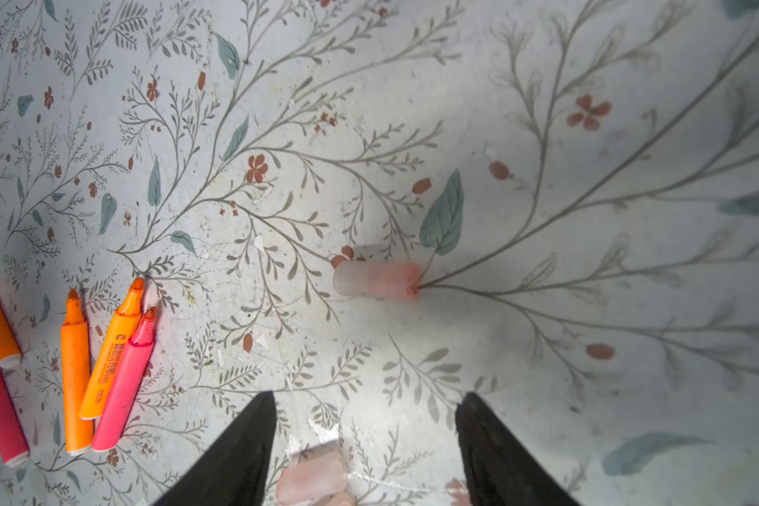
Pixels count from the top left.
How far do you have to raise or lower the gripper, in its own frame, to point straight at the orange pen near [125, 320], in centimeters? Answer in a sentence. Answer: For the arm to point straight at the orange pen near [125, 320], its up/down shift in the gripper frame is 4.3 centimeters down.
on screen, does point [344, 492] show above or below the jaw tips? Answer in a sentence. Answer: Point [344, 492] appears below the jaw tips in the image.
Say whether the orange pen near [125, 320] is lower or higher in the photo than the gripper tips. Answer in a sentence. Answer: The orange pen near [125, 320] is higher in the photo.
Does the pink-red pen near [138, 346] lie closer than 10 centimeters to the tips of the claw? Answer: No.
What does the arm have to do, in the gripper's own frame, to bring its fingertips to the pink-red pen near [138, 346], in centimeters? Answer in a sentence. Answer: In gripper coordinates, the offset from the fingertips to the pink-red pen near [138, 346] is 15.1 centimeters left, 5.4 centimeters down and 8.1 centimeters forward.
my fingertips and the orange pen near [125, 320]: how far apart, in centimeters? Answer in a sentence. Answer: The gap between the jaw tips and the orange pen near [125, 320] is about 19.4 centimeters.
